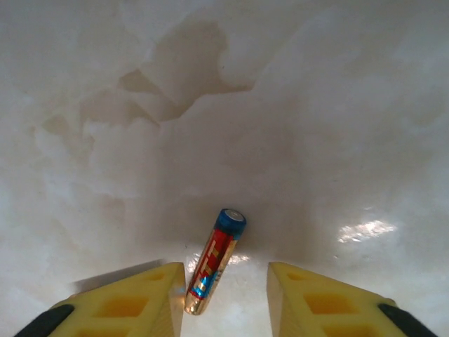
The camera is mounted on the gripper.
The overall length of the battery at pixel [231, 221] works out to 4.4cm.
From the look of it, the battery at pixel [231, 221] is 9.2cm from the camera.
